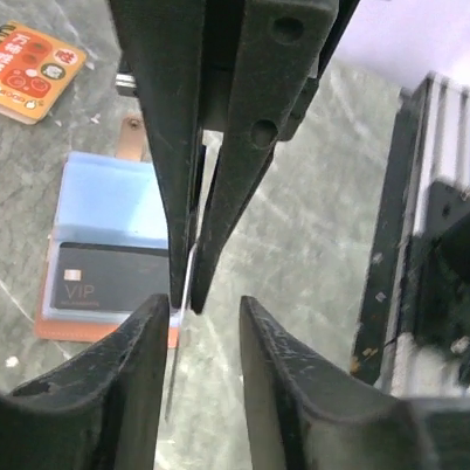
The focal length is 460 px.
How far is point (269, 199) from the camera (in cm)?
41.7
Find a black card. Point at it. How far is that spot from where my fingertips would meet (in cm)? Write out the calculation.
Where the fingertips would meet: at (211, 308), depth ≈ 14.9 cm
Black card: at (101, 277), depth ≈ 32.5 cm
Forward = object depth - fingertip depth = 32.5 - 14.9 = 17.6 cm
Right of the fingertips ≈ -7.7 cm
Down from the fingertips ≈ 0.0 cm
Total distance = sqrt(forward^2 + right^2 + down^2) = sqrt(17.6^2 + (-7.7)^2 + 0.0^2) = 19.2 cm
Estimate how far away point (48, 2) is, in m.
0.48
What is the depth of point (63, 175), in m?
0.35
